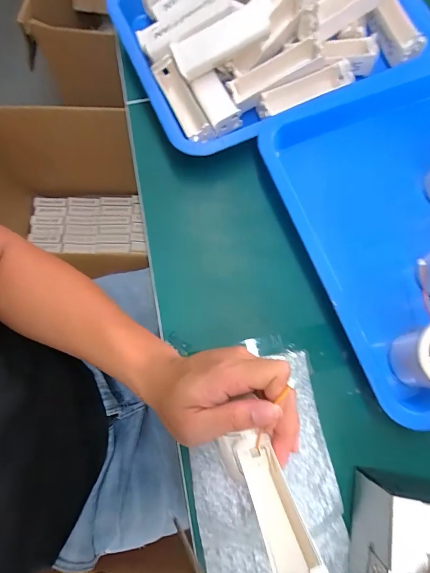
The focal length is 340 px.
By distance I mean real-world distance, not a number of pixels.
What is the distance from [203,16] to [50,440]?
1.670 ft

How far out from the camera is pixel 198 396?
24.1 cm

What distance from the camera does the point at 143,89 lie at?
40.5 cm

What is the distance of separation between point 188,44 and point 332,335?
0.335m

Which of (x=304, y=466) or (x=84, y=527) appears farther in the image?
(x=84, y=527)

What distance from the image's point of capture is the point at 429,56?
0.370 meters

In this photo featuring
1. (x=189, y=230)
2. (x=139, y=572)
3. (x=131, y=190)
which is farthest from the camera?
(x=131, y=190)

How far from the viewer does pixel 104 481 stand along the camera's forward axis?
415mm

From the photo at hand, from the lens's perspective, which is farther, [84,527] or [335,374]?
[84,527]

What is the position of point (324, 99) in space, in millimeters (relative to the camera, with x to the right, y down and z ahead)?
(116, -194, 359)

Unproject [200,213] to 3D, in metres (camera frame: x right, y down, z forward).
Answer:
(-0.015, -0.078, 0.376)

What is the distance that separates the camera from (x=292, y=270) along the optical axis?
35.0 centimetres

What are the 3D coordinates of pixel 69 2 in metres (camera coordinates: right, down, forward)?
(-0.438, -0.855, 1.060)

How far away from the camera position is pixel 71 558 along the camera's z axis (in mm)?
378

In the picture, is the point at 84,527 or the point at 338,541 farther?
the point at 84,527

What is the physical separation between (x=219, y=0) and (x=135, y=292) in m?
0.364

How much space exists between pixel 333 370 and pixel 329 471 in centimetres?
8.9

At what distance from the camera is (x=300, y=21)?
36.0 cm

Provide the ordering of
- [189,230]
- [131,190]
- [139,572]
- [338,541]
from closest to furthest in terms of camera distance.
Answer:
1. [338,541]
2. [189,230]
3. [139,572]
4. [131,190]

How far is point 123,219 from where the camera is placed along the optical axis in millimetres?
1069

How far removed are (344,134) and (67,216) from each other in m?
0.929

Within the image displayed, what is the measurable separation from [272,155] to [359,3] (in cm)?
18.1

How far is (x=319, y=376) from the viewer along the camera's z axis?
32.2cm
